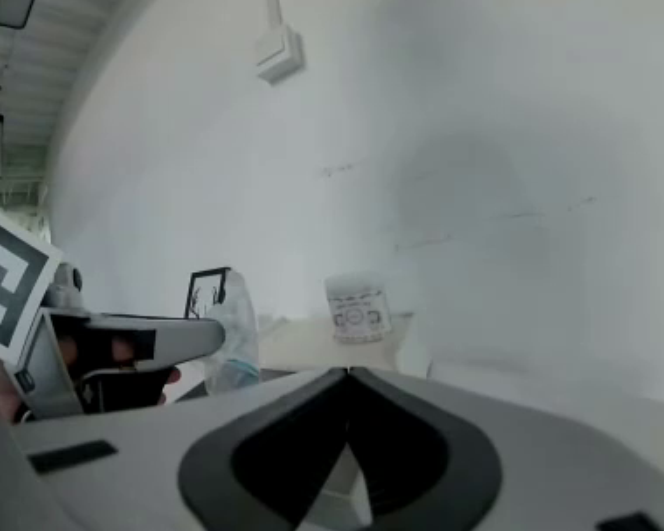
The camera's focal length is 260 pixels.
the spot at pixel (249, 98) depth value - 481 mm
the spot at pixel (210, 351) camera distance - 188 mm
the spot at pixel (484, 0) distance to camera - 246 mm
the spot at pixel (355, 138) z distance from camera - 395 mm
